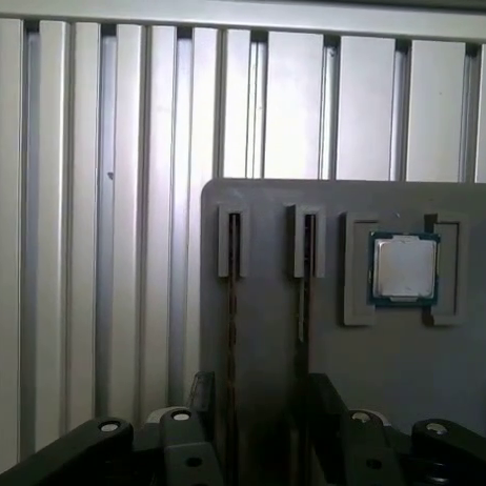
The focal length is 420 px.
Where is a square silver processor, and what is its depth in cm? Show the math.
Location: (405, 258)
Endpoints: (403, 301), (405, 235)
Size in pixels = sqrt((405 - 403)^2 + (301 - 235)^2) = 66 px
Actual size ≈ 3.4 cm
Depth = focal length * actual size / size in pixels = 420 * 3.4 / 66 = 21.6 cm
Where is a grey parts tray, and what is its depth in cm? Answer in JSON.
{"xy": [410, 363], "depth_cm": 22.5}
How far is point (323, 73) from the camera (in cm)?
22.5
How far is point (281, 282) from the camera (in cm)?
22.0
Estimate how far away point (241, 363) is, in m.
0.223
